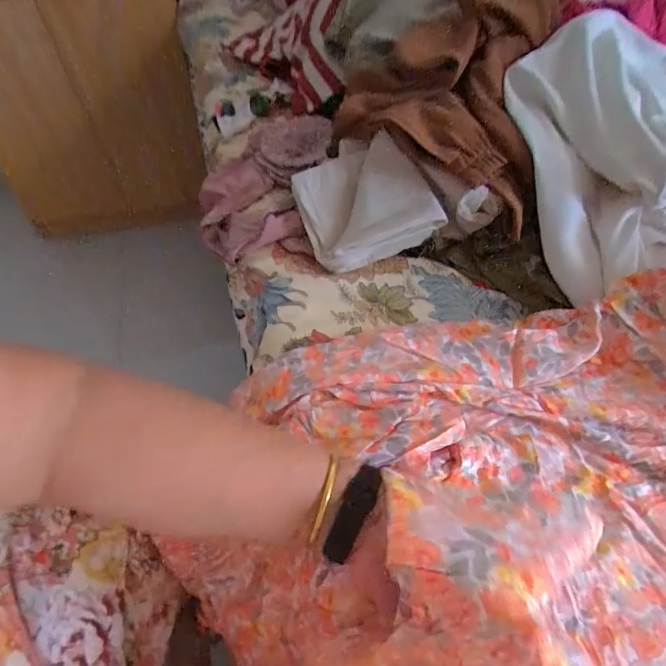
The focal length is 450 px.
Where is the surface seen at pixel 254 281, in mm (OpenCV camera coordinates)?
(-98, -65, 563)

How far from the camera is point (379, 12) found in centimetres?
66.0

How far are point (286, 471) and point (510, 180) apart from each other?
1.388 ft

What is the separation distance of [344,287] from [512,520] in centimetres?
32.9

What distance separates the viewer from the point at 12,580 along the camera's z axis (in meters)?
0.35

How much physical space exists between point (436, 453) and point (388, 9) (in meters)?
0.64

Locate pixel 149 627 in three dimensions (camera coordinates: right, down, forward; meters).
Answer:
(-0.164, 0.265, 0.402)

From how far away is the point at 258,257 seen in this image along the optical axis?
0.58 meters

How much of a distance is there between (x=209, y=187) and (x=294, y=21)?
469mm

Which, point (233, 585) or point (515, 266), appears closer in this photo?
point (233, 585)

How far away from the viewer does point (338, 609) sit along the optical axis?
0.34 meters

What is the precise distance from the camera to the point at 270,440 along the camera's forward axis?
0.29 meters

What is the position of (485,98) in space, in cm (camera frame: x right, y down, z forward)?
(21.3, -32.7, 62.5)

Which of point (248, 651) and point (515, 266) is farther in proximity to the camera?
point (515, 266)

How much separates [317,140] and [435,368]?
43.7 centimetres

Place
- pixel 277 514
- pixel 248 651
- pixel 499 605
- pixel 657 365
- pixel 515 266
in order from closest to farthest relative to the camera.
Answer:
pixel 499 605
pixel 277 514
pixel 248 651
pixel 657 365
pixel 515 266

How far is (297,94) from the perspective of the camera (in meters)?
0.81

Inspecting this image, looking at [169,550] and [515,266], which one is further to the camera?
[515,266]

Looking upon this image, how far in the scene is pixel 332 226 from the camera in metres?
0.58

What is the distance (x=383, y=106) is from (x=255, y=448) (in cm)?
48.9

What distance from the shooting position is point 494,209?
532mm

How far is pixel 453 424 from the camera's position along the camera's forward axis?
377mm

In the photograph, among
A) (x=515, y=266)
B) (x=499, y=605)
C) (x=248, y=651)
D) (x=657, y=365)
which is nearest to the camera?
(x=499, y=605)
